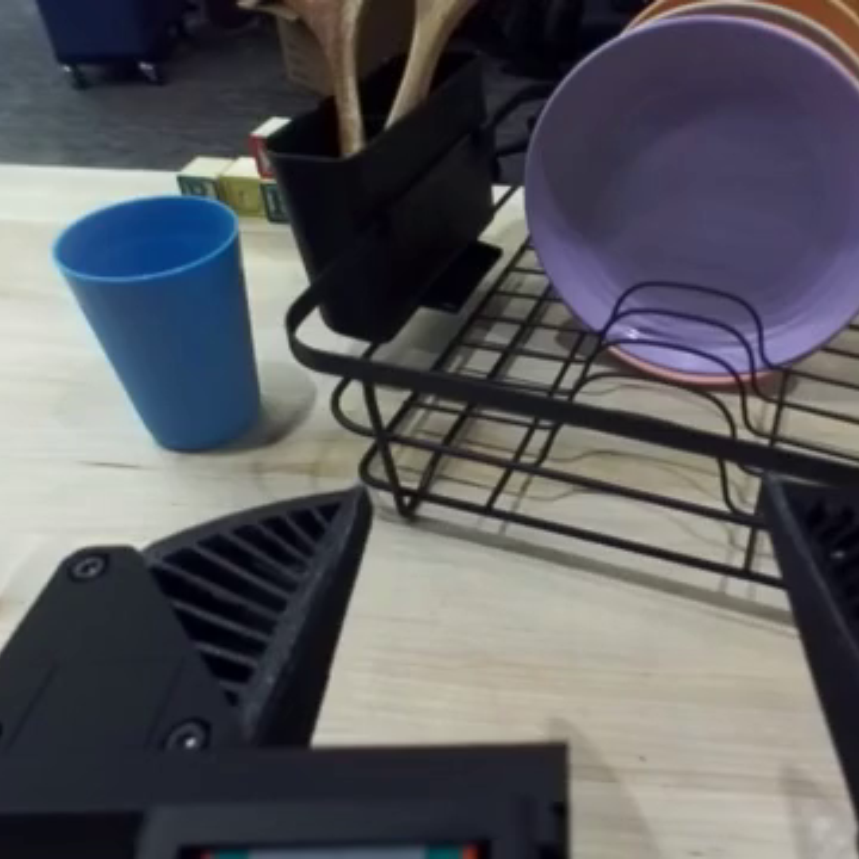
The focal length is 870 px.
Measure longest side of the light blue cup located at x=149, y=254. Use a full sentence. The longest side of the light blue cup located at x=149, y=254 is approximately 11.6 centimetres.
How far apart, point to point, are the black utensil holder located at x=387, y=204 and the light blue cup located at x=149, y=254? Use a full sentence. In the real scene, the black utensil holder located at x=387, y=204 and the light blue cup located at x=149, y=254 are separated by 11.7 centimetres, point to point.
